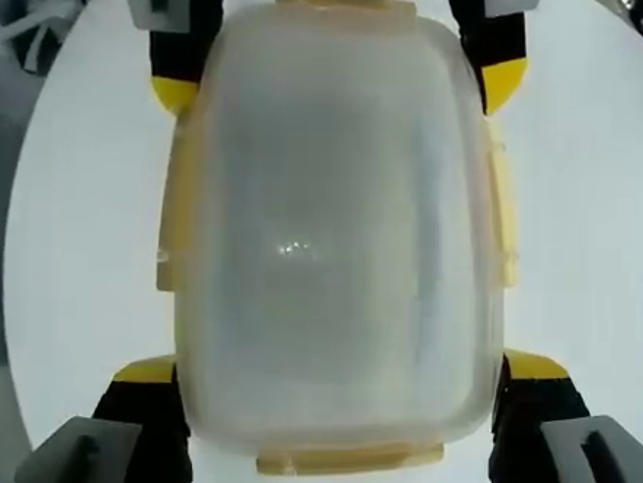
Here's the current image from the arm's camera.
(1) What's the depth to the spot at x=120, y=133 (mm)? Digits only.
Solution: 162
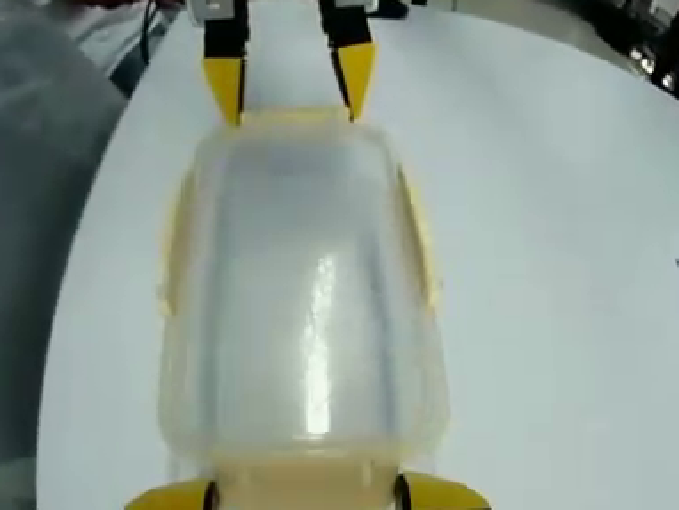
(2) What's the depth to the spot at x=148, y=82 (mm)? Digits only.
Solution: 355
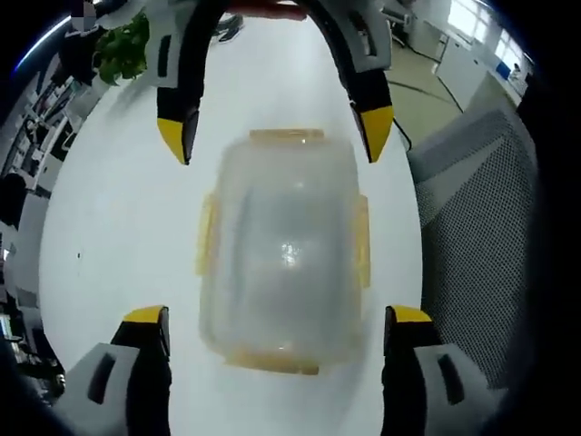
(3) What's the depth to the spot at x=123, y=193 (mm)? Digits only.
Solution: 241
